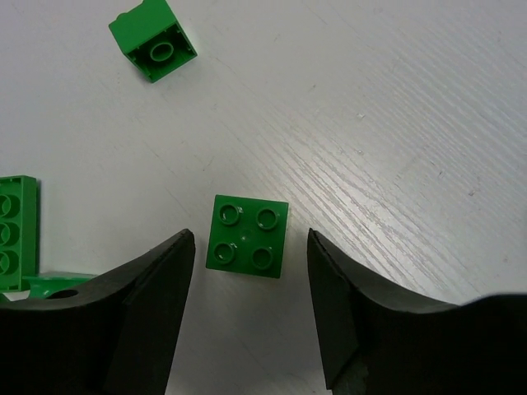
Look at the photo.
<question>Does hugging the left side of the frame give more or less clearance from the dark green lego near (x=19, y=191) than hugging the right side?</question>
<answer>less</answer>
<question>Scanning the picture right to left like Arabic text, which would you reach first, the dark green lego near (x=19, y=191) or the lime-green lego near (x=149, y=34)?</question>
<answer>the lime-green lego</answer>
<question>Reading the picture as a north-up map, is the lime-green lego near (x=149, y=34) further north than the dark green lego near (x=19, y=191)?</question>
<answer>yes</answer>
<question>Would you need to subtract from the lime-green lego near (x=149, y=34)'s x-coordinate to reach the centre's x?</question>
<answer>no</answer>
